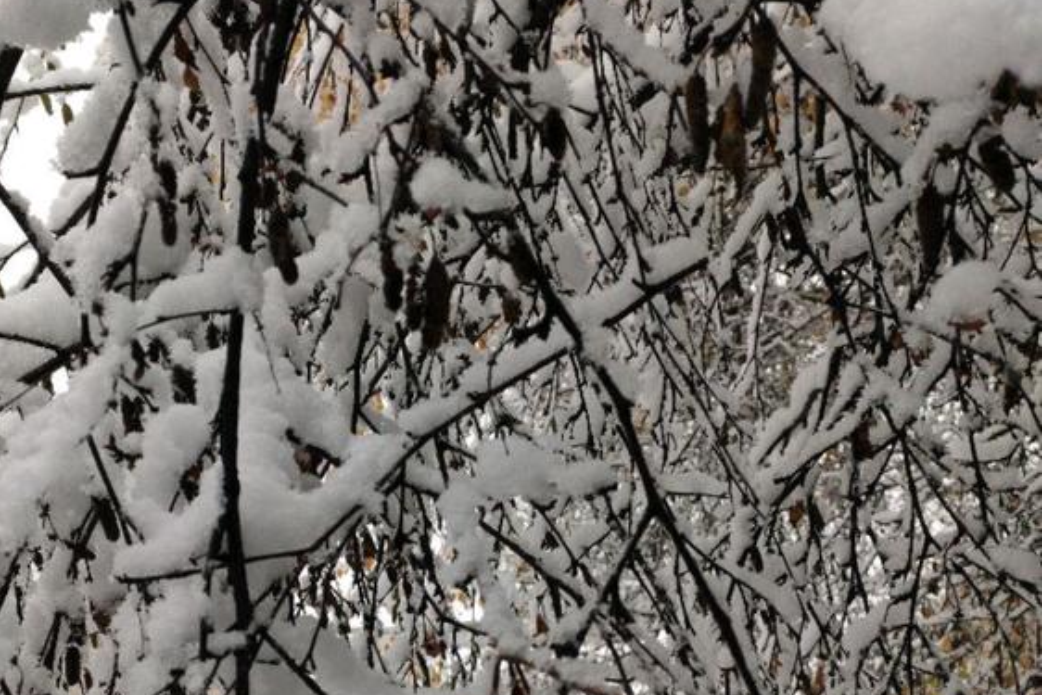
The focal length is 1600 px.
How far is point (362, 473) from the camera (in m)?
0.56
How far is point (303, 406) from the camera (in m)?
0.60
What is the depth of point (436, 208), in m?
0.47
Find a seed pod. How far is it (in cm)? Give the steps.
Position in the image: (761, 69)
Endpoints: (753, 126), (764, 19)
Size in pixels = √((764 - 753)² + (126 - 19)²) = 108 px
Actual size ≈ 3.0 cm
Depth = focal length × actual size / size in pixels = 1600 × 3.0 / 108 = 44.4 cm
